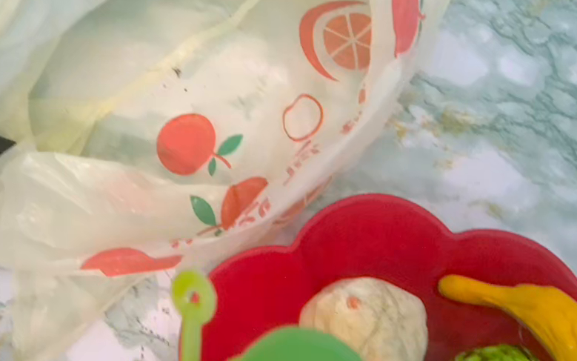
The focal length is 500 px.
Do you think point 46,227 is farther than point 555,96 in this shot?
No

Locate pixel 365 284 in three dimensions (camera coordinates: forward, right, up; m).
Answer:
(0.245, 0.037, -0.048)

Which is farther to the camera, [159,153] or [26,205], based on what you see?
[159,153]

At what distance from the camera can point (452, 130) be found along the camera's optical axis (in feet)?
1.16

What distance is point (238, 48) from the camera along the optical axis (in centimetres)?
37.7

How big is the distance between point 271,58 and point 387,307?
20.2 centimetres

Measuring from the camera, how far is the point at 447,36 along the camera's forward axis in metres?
0.38

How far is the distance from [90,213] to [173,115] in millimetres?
104

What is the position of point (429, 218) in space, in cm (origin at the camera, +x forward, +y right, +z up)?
(28.1, 7.6, -2.0)

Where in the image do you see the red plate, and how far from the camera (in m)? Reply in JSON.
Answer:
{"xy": [352, 229], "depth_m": 0.287}

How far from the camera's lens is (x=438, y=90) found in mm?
364

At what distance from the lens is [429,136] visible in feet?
1.16

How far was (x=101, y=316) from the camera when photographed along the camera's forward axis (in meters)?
0.31

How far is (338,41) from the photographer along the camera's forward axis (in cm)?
37.5

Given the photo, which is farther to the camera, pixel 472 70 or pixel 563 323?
pixel 472 70

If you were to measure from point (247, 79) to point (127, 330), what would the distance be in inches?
7.28

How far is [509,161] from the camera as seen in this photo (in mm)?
346

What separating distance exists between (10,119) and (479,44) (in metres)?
0.33
